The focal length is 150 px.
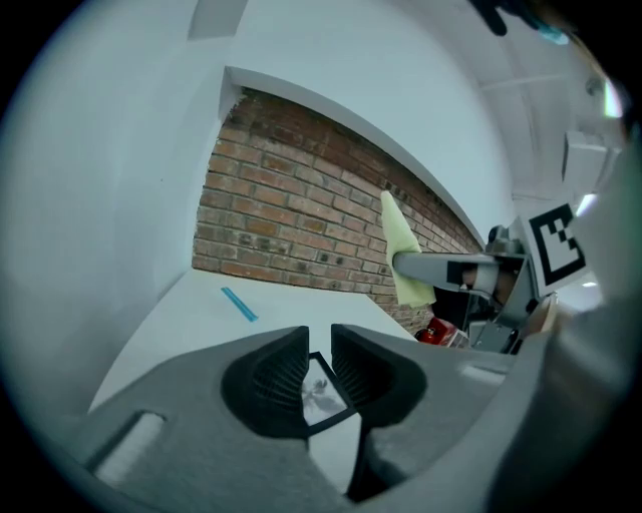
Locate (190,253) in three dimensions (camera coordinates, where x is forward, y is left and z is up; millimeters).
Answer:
(438, 459, 2)

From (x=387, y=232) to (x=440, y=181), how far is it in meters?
0.732

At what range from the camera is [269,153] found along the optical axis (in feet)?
1.489

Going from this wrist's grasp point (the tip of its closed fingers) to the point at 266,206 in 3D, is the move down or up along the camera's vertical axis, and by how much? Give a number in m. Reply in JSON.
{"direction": "up", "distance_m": 0.222}

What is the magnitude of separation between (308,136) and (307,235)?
0.381 metres

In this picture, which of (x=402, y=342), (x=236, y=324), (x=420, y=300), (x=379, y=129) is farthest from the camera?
(x=379, y=129)

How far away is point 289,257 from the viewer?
0.585m

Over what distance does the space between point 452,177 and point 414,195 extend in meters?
0.243

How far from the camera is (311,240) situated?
0.599 metres

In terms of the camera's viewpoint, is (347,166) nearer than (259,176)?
No

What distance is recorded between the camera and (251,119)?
1.289ft

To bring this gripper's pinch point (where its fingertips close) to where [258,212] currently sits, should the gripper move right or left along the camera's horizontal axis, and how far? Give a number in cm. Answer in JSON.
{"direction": "left", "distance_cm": 22.6}

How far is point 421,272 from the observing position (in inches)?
5.25

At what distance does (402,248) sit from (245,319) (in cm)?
38.2

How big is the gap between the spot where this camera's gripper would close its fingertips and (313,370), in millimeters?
234

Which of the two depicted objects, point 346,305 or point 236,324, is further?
point 346,305

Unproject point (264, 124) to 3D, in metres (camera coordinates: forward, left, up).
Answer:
(0.414, 0.195, 0.454)

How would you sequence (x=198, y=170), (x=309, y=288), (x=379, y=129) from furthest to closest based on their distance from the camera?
1. (x=309, y=288)
2. (x=379, y=129)
3. (x=198, y=170)

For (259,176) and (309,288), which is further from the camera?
(309,288)

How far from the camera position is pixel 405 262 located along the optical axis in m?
0.151

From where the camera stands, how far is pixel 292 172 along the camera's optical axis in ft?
1.643

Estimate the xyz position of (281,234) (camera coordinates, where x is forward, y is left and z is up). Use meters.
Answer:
(0.551, 0.145, 0.074)

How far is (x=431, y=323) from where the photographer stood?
1.258 metres

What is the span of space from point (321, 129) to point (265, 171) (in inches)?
10.80

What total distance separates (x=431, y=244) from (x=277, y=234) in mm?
1008

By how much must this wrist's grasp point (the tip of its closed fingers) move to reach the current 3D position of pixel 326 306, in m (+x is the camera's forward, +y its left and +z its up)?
(0.437, -0.015, -0.139)

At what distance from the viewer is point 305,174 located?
0.519 meters
